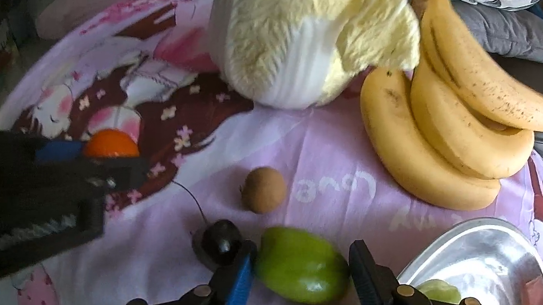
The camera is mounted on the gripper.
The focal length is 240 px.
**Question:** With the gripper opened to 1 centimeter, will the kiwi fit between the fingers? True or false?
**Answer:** False.

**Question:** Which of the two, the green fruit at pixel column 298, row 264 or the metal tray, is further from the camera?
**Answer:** The metal tray.

